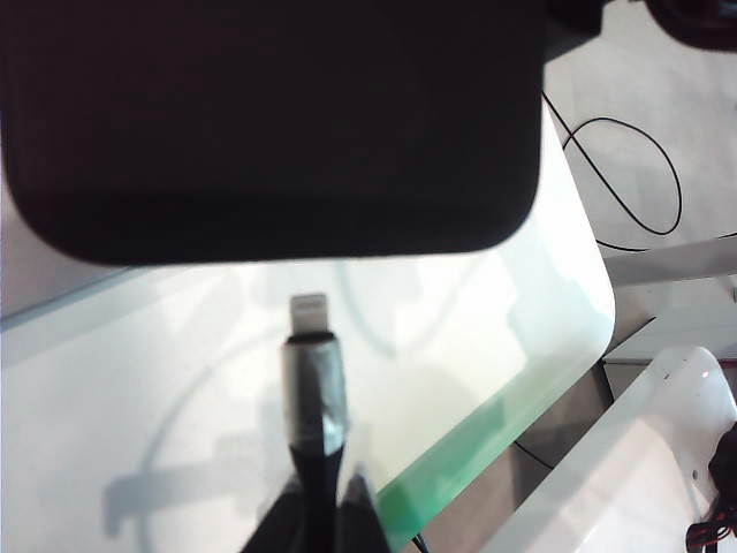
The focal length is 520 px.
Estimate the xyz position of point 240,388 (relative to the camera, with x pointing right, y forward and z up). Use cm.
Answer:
(-6.4, 24.4, -5.2)

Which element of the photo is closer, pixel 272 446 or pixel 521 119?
pixel 521 119

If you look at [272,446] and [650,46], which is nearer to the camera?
[272,446]

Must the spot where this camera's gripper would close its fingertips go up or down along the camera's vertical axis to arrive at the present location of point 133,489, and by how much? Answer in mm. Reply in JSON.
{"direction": "down", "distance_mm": 48}

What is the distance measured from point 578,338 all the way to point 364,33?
1.206 ft

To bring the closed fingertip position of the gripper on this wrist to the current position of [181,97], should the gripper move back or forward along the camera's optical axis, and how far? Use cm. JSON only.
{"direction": "back", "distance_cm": 3.1}

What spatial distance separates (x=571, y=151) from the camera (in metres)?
1.543

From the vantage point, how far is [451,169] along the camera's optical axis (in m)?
0.078

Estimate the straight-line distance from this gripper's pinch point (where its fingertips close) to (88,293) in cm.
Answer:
15.6

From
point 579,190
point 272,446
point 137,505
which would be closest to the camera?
point 137,505

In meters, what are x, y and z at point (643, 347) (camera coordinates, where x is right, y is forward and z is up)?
(0.771, 1.530, -0.202)

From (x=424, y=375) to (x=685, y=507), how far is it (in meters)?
0.177

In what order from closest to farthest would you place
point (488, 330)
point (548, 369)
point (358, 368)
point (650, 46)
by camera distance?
1. point (358, 368)
2. point (488, 330)
3. point (548, 369)
4. point (650, 46)

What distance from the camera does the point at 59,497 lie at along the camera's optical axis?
0.199 meters

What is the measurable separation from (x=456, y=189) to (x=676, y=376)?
0.323m

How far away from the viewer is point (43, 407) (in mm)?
199

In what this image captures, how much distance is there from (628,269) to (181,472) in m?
0.963

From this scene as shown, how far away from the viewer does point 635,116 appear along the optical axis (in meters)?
1.771

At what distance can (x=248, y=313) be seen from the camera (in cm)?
25.1

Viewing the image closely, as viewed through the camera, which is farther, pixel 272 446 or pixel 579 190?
pixel 579 190

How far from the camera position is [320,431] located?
0.274ft

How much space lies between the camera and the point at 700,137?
2.040 m

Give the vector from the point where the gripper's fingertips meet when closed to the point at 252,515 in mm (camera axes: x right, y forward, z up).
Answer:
(-48, 146, -71)

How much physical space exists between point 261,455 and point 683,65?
235.5 centimetres

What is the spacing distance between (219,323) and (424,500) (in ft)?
0.510

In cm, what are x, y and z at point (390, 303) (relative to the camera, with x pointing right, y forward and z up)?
(0.7, 30.0, -1.5)

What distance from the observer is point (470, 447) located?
32.2 cm
